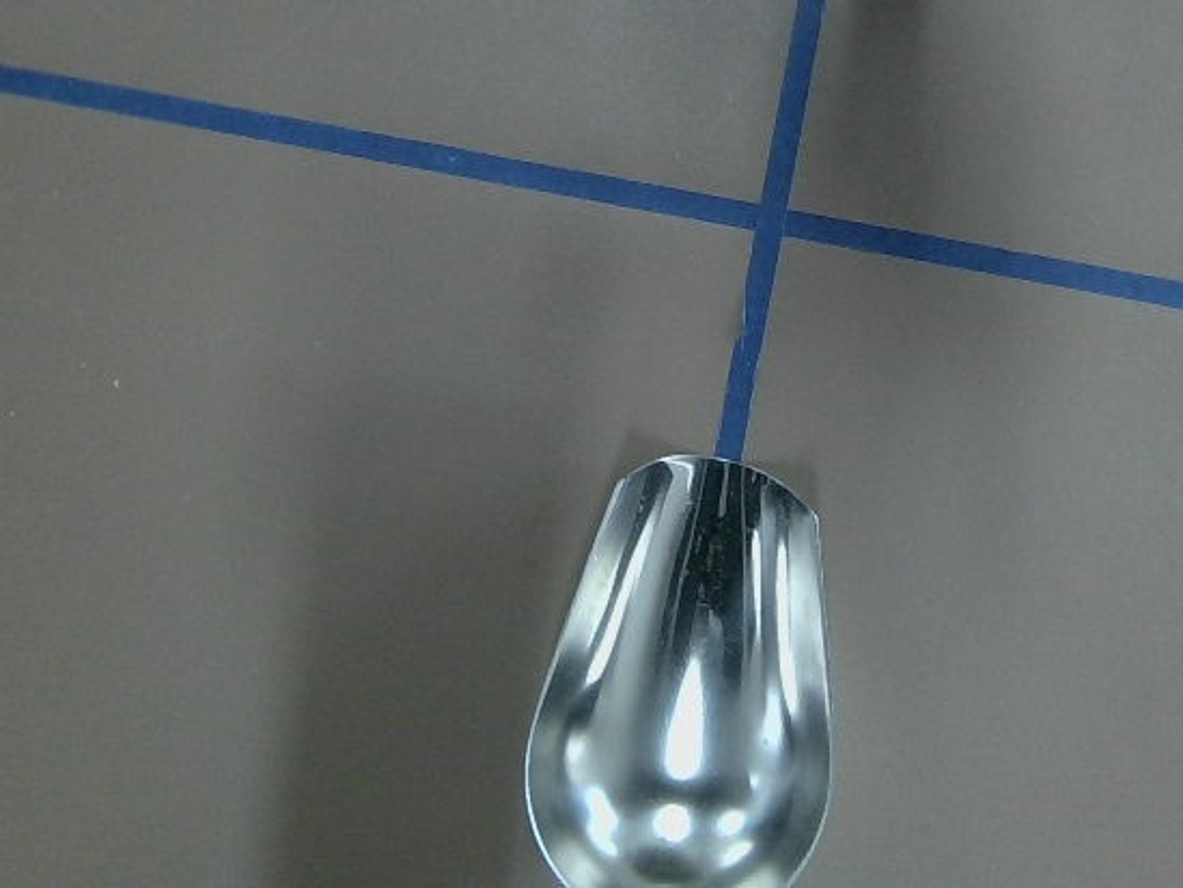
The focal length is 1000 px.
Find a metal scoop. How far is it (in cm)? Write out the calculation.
Location: (677, 748)
Endpoints: (550, 672), (826, 672)
Span in pixels = 826 - 550 = 276 px
Real span ≈ 9.2 cm
Distance = focal length · real span / span in pixels = 1000 · 9.2 / 276 = 33.3 cm
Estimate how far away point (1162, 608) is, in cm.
35.7
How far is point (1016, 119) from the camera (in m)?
0.367
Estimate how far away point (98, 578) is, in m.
0.348
